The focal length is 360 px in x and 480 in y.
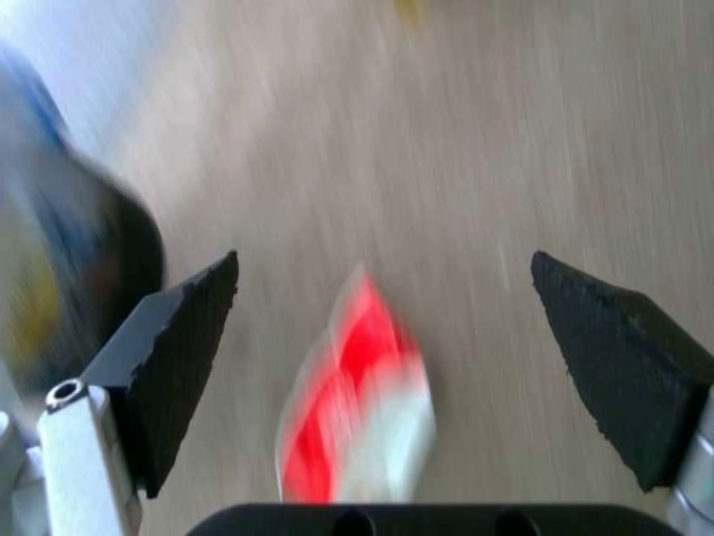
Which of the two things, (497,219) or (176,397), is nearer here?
(176,397)

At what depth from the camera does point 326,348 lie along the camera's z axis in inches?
12.67

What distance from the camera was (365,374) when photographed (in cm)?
25.6

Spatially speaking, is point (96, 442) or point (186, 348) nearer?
point (96, 442)

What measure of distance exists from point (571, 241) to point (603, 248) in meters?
0.019

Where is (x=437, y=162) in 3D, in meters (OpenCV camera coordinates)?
(0.071, -0.069, 0.315)

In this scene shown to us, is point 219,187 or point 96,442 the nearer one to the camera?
point 96,442

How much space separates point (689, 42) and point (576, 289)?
259mm

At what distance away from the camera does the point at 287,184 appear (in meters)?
0.392

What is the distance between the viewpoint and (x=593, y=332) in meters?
0.091

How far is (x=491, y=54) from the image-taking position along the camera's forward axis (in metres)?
0.317

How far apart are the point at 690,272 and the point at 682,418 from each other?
0.673ft

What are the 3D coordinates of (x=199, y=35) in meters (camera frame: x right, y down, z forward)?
(-0.245, -0.275, 0.564)

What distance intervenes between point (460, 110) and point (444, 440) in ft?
0.682

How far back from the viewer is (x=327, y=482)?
251mm

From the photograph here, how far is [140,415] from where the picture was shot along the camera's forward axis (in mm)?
71

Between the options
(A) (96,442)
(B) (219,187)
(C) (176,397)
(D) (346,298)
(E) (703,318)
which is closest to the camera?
(A) (96,442)

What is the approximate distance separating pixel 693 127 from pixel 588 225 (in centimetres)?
7.8

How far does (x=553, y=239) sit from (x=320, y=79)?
279 millimetres

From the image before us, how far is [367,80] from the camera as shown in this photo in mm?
376

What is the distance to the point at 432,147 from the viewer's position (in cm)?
32.1

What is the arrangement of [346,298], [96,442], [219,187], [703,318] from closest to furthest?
[96,442], [703,318], [346,298], [219,187]

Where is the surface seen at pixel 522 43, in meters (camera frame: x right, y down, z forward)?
(0.143, -0.145, 0.307)
